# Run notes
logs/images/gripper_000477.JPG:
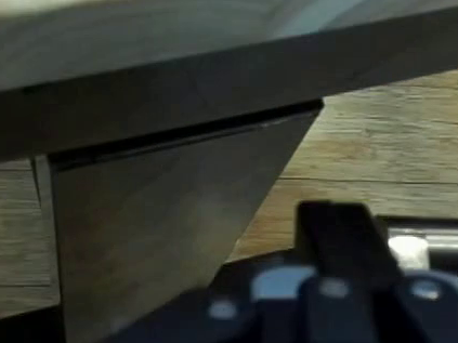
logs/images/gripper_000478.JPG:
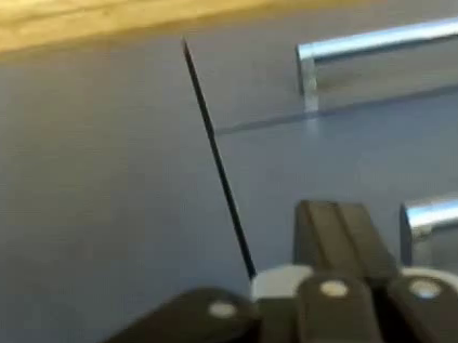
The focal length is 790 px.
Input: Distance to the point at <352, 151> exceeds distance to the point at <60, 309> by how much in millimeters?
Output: About 112 mm.
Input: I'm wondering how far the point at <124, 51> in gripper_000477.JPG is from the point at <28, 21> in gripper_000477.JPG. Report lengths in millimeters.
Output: About 26 mm.
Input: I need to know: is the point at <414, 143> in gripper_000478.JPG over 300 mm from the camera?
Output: Yes.
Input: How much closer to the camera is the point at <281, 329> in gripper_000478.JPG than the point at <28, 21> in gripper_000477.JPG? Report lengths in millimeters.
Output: 25 mm.
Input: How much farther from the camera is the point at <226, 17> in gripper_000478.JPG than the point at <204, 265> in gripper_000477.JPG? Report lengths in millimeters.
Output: 410 mm.
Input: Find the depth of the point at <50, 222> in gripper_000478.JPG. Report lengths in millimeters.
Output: About 471 mm.
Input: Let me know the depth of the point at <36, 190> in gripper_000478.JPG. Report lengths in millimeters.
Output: About 509 mm.
